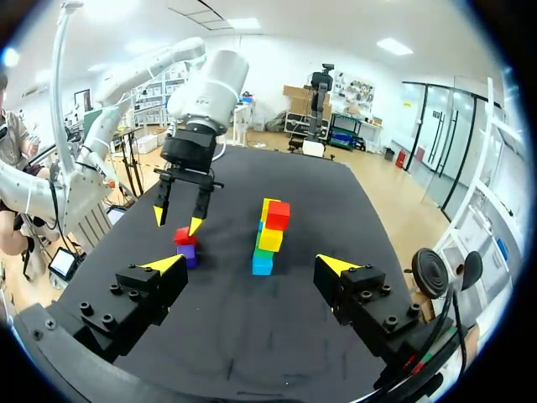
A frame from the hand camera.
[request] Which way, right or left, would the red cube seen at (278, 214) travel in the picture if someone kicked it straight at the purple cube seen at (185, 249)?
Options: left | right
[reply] left
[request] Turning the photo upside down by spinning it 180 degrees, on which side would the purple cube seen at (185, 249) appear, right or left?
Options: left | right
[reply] right
